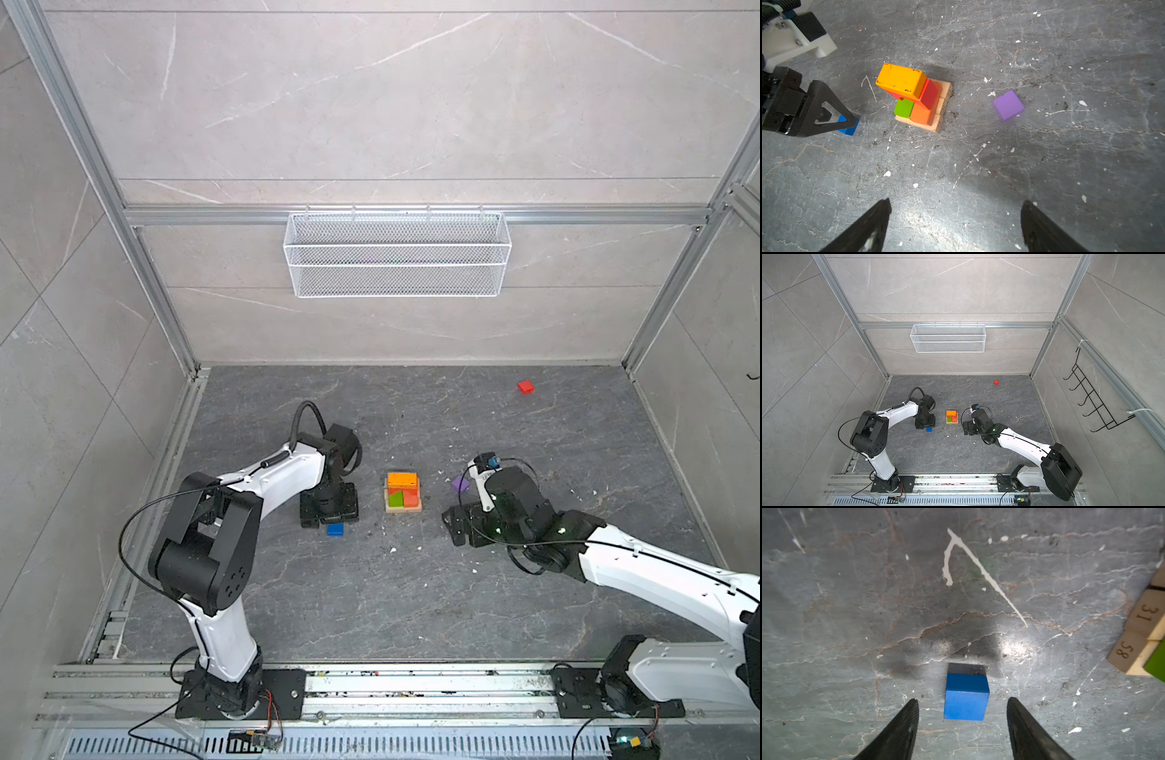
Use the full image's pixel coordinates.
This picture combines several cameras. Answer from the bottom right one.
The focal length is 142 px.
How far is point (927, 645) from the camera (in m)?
0.096
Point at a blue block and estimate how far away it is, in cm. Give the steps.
Location: (966, 704)
Edge pixels: (945, 695), (988, 698)
Size in pixels = √((988 − 945)² + (698 − 695)²) = 43 px
Real size ≈ 2.9 cm
Distance = focal length × real size / size in pixels = 142 × 2.9 / 43 = 9.6 cm
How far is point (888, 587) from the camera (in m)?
0.080
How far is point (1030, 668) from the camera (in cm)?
10.6
